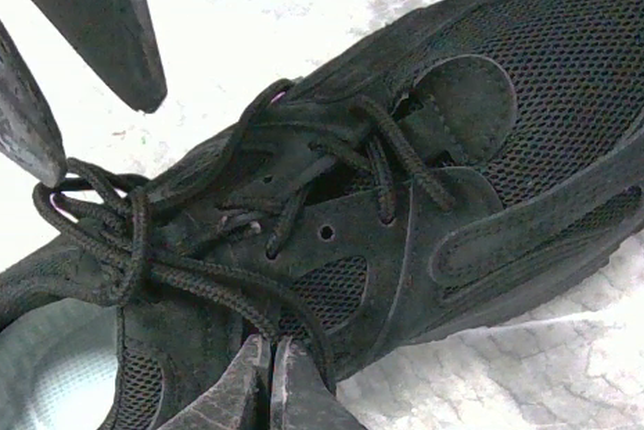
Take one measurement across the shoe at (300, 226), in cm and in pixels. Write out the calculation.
Actual size ≈ 8.3 cm
Endpoints: (248, 108), (363, 366)
Apparent size = sqrt((363 - 248)^2 + (366 - 108)^2) = 282 px
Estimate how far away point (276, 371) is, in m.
0.116
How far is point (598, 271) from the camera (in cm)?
20.0
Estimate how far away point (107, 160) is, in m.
0.278
